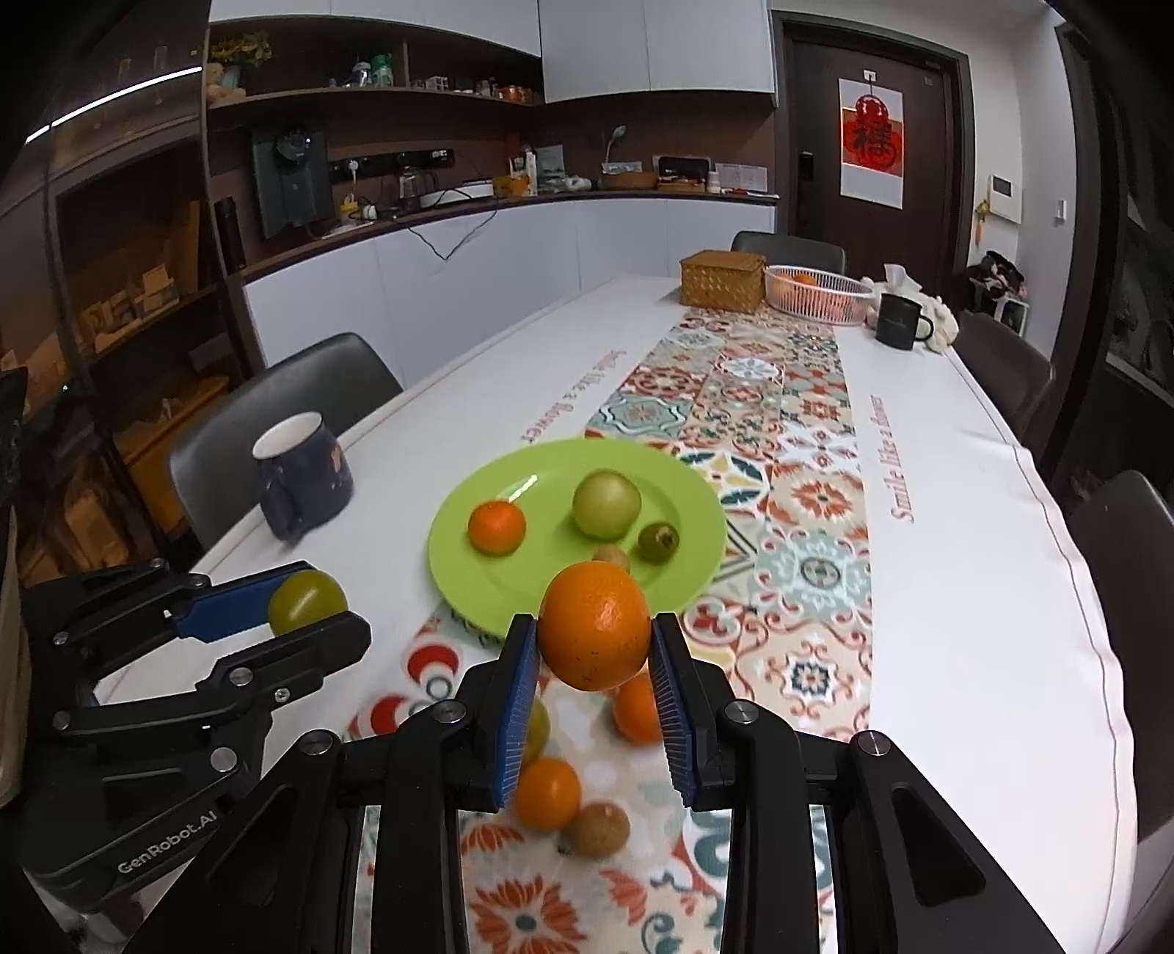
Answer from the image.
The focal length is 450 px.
[request] If the picture were reflected across its vertical centre line, is the dark blue mug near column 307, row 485 then to the right or left of the small orange near column 495, row 521? Format: JSON
[reply] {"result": "right"}
[request] If the length of the small orange near column 495, row 521 is found by multiplying the length of the dark blue mug by some factor, would a factor smaller than 1 be wrong? Format: JSON
[reply] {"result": "no"}
[request] If the photo were flipped horizontally, which side would the dark blue mug be on, right or left? Format: JSON
[reply] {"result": "right"}
[request] Would making a life-size cutout of the dark blue mug as large as the small orange near column 495, row 521 really is require scaling it up? Format: JSON
[reply] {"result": "no"}
